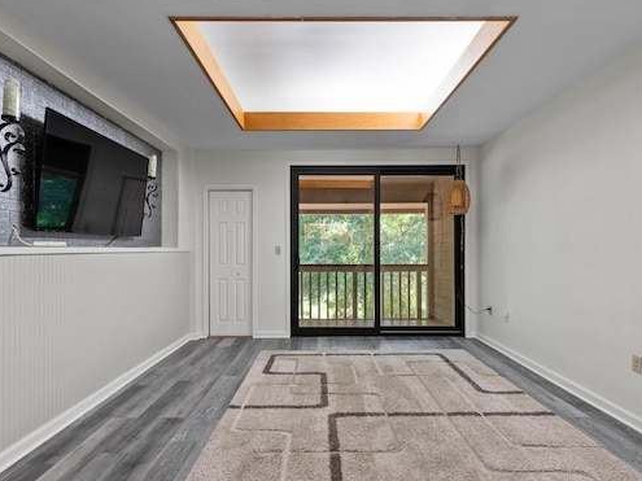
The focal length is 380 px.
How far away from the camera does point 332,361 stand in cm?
355

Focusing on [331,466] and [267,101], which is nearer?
[331,466]

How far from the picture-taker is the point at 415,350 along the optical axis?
4000mm

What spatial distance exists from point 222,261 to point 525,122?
360 centimetres

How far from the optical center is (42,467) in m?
1.80

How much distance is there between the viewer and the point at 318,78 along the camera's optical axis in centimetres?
344

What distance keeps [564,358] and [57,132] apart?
3.95m

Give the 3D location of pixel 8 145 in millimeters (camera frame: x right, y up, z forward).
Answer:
(-1755, 529, 2111)

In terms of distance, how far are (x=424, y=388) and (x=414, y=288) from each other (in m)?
2.54

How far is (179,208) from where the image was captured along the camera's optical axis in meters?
4.36

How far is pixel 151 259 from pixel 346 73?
246 cm

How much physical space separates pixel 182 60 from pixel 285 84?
1.25 meters

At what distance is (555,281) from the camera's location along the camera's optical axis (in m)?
3.13

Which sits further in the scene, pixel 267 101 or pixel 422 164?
pixel 422 164

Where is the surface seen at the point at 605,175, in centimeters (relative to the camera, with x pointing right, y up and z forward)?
(192, 44, 262)

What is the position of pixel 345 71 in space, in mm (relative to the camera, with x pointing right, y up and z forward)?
(210, 1455, 3329)

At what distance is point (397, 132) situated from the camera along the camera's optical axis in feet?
13.1

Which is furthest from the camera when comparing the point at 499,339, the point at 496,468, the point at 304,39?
the point at 499,339

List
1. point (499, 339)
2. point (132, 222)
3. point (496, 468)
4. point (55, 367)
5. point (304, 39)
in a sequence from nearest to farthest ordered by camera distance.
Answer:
point (496, 468) → point (55, 367) → point (304, 39) → point (132, 222) → point (499, 339)

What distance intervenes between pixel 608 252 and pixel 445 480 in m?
1.91

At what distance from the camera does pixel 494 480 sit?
1687 mm

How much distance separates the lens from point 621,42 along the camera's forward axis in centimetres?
232

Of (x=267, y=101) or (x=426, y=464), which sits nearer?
(x=426, y=464)
